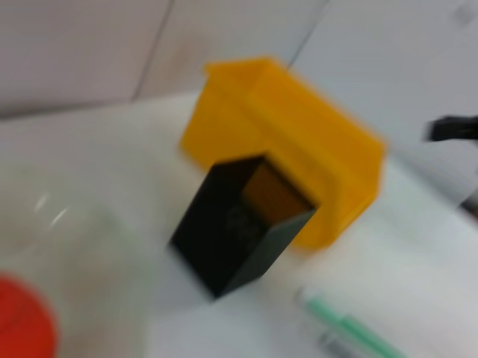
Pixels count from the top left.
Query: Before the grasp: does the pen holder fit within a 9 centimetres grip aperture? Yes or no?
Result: no
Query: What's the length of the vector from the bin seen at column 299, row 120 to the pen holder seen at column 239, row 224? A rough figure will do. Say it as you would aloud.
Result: twenty-six centimetres
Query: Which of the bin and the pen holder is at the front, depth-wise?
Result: the pen holder
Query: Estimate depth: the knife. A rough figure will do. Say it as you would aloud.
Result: forty-four centimetres
